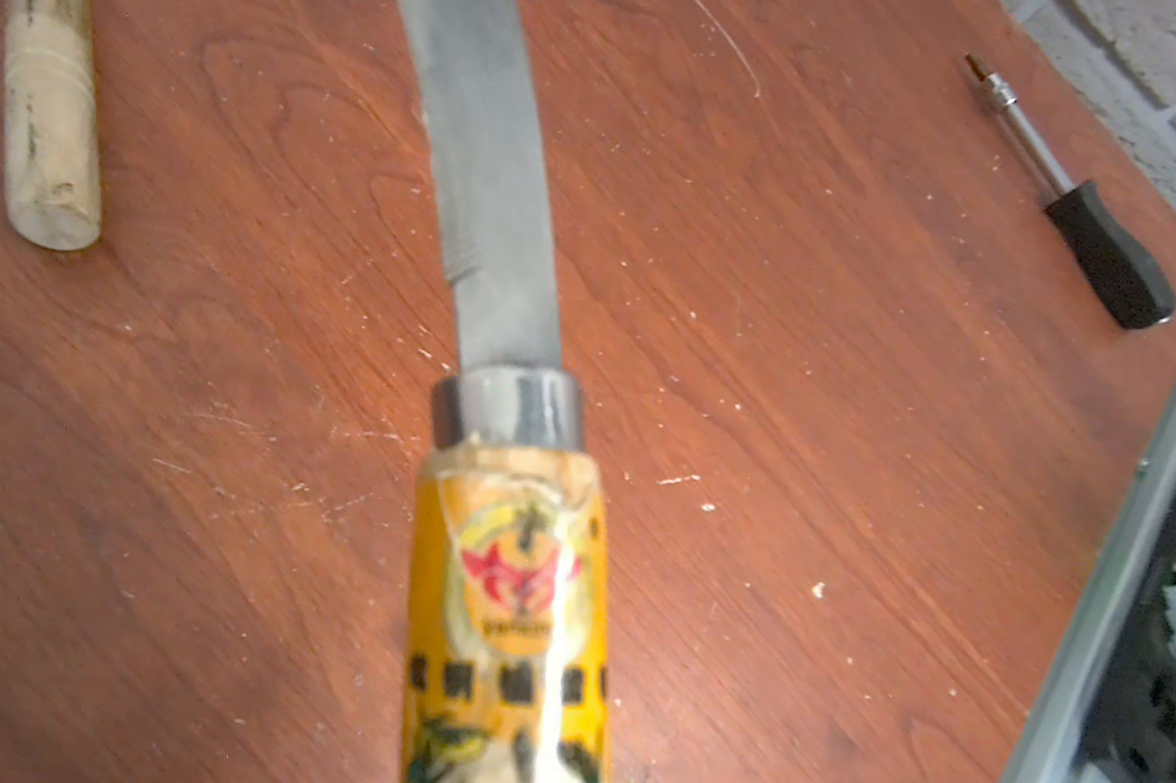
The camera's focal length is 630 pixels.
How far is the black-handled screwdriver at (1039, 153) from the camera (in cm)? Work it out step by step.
Physical size ≈ 18.2 cm
Edges: (969, 54), (1158, 323)
Apparent size = sqrt((1158 - 969)^2 + (323 - 54)^2) = 329 px
Depth = focal length * physical size / apparent size = 630 * 18.2 / 329 = 34.9 cm
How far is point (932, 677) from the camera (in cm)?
25.7
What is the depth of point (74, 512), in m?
0.18
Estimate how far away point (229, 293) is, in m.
0.21
